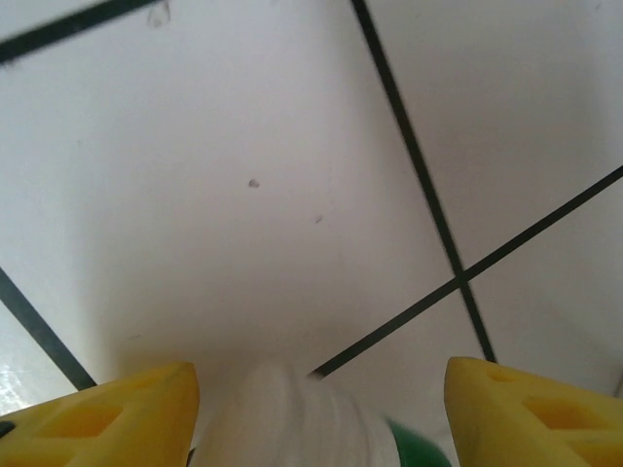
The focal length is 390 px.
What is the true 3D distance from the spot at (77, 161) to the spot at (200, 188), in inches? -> Approximately 1.0 inches.
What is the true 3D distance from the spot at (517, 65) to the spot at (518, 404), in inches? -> Approximately 3.6 inches.
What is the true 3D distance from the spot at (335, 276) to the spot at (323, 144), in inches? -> Approximately 1.4 inches.
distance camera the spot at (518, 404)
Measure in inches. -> Approximately 2.6 inches.
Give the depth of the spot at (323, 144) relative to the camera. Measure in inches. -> Approximately 3.8 inches.
